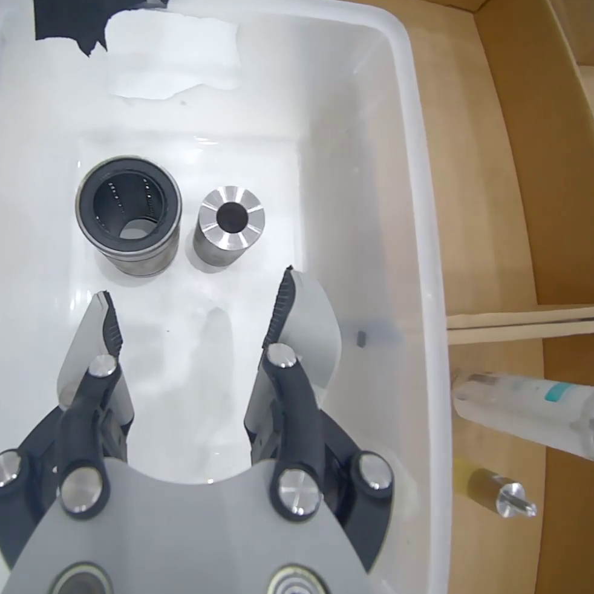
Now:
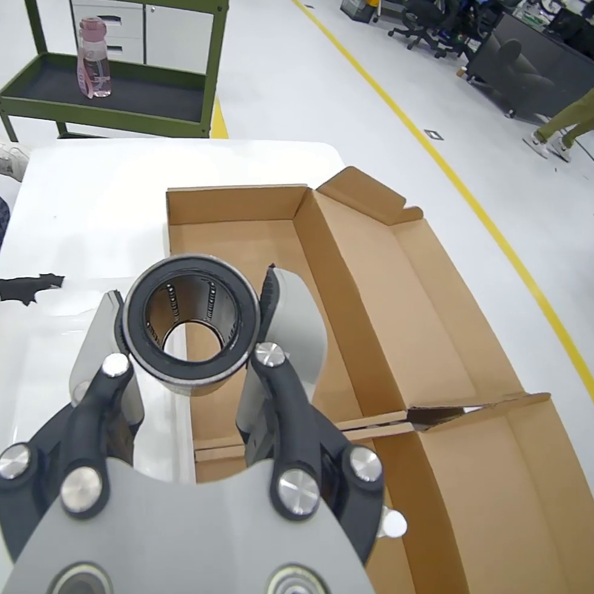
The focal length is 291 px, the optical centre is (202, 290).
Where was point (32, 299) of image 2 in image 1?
[100, 40]
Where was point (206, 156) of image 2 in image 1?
out of view
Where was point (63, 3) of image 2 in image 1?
out of view
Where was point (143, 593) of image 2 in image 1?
on the gripper
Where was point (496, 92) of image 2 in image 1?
out of view
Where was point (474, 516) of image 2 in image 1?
out of view
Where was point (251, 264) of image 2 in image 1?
[419, 66]
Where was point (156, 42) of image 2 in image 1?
out of view
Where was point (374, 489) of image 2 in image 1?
on the gripper
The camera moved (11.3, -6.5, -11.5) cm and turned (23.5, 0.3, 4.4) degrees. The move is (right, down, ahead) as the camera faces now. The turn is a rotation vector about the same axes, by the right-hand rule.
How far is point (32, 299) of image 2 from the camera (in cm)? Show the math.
Same point in image 1: (100, 40)
Lens distortion: too large to triangulate
Depth ~ 29.1 cm
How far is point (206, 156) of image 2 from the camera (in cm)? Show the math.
Same point in image 1: out of view, so can't triangulate
Depth ~ 53.5 cm
